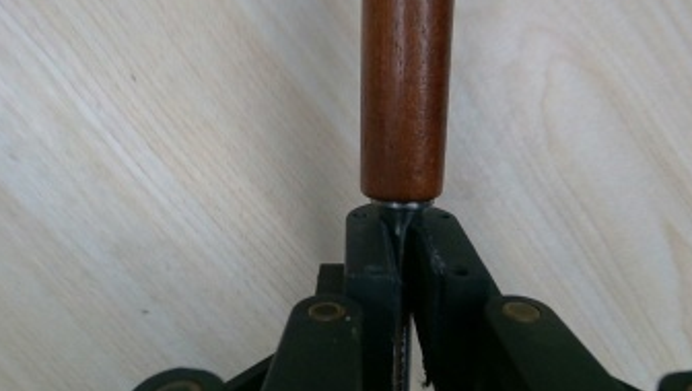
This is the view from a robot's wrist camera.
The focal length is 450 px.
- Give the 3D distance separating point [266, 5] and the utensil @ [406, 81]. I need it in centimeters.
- 7.0 cm
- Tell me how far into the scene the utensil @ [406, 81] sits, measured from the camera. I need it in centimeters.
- 8.2 cm
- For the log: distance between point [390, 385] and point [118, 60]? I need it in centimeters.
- 11.3 cm
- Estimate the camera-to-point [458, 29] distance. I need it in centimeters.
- 13.9 cm
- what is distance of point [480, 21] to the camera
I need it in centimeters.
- 14.0 cm
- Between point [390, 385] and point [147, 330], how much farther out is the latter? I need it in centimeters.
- 5.5 cm
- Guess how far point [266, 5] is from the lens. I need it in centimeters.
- 13.3 cm
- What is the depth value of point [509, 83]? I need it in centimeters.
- 14.2 cm
